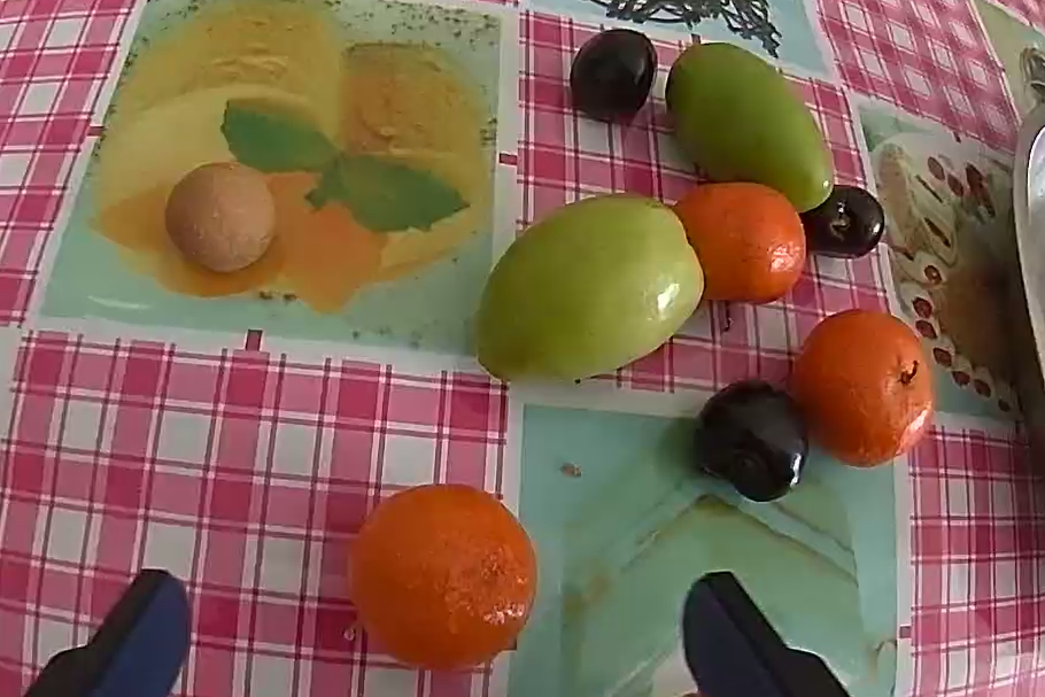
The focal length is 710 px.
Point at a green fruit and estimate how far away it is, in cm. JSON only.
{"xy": [596, 283], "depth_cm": 13.8}
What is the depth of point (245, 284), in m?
0.17
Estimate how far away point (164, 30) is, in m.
0.19
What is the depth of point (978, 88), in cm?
22.6
